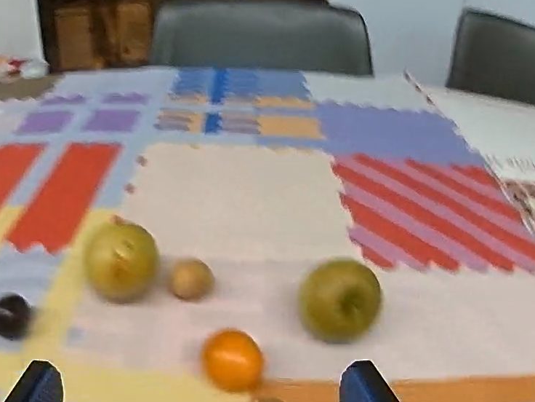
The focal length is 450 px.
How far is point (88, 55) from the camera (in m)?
1.306
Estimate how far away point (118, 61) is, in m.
1.342
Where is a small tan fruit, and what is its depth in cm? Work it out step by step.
Pixel: (192, 279)
Edge pixels: (169, 279), (214, 279)
Size in the image = 214 - 169 = 45 px
True size: about 2.7 cm
Depth = focal length * true size / size in the image = 450 * 2.7 / 45 = 27.0 cm
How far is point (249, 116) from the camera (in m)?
0.510
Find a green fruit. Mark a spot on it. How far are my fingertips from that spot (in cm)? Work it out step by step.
Where the fingertips would meet: pixel (205, 367), depth: about 12.9 cm
Green fruit: pixel (341, 295), depth: about 23.5 cm
Ahead = object depth - fingertip depth = 23.5 - 12.9 = 10.6 cm
Right of the fingertips: about 7.5 cm
Down from the fingertips: about -0.8 cm
Total distance = sqrt(ahead^2 + right^2 + down^2) = sqrt(10.6^2 + 7.5^2 + (-0.8)^2) = 13.0 cm
